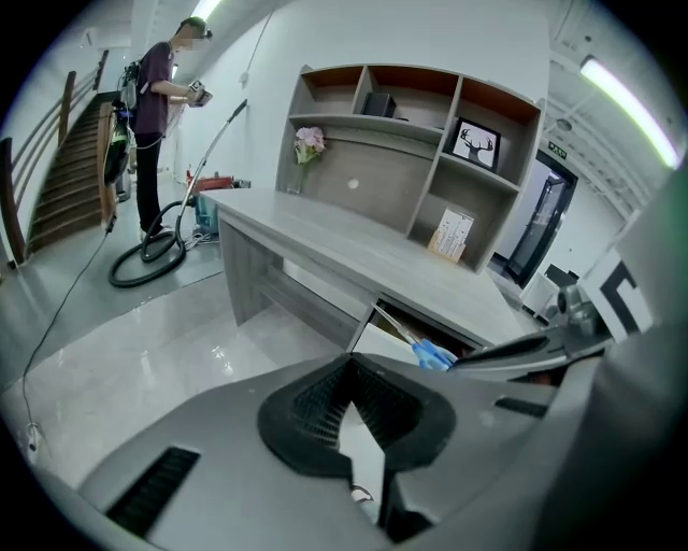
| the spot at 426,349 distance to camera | 14.9 centimetres |
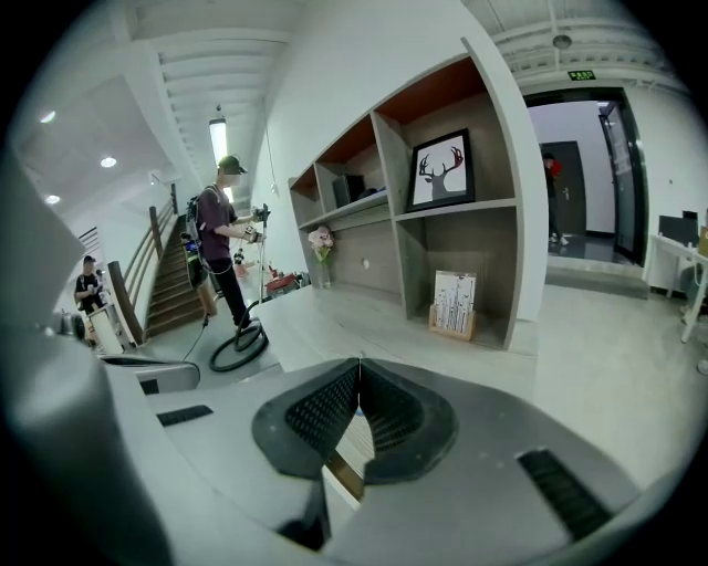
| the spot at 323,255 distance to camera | 80.2 centimetres |
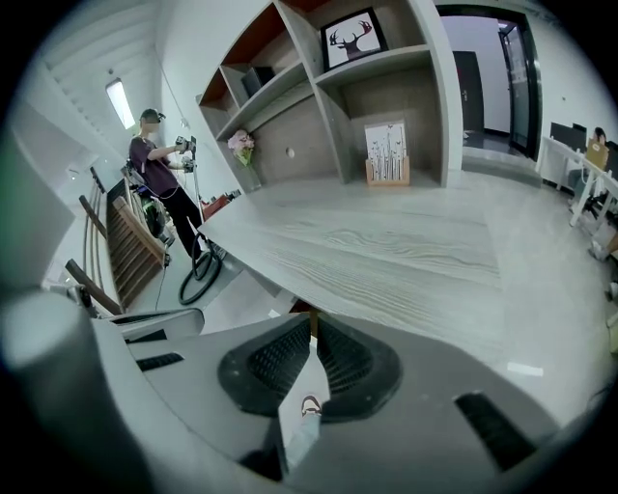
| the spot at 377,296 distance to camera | 14.3 centimetres |
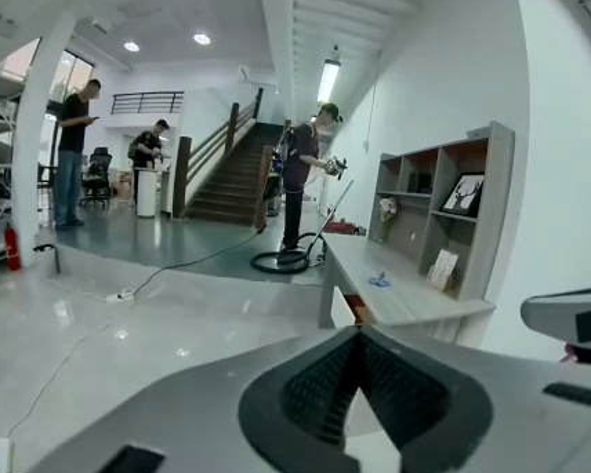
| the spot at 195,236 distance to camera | 253.7 centimetres |
